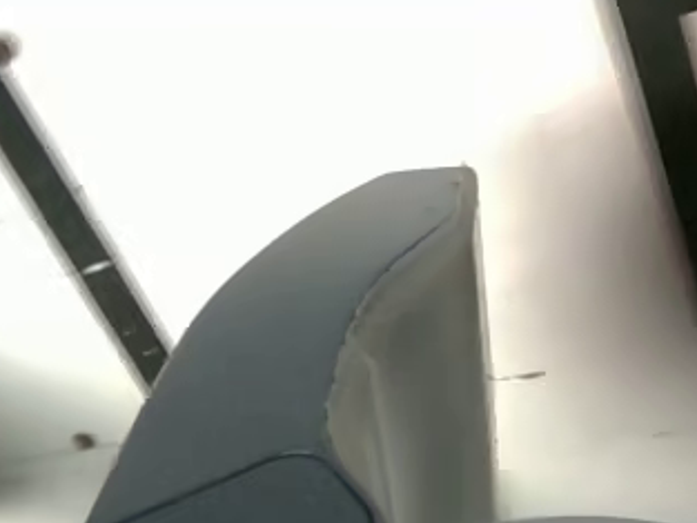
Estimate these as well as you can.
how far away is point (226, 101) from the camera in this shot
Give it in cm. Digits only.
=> 24.9
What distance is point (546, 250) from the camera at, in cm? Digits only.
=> 23.8
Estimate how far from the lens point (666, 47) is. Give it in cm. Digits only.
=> 20.1
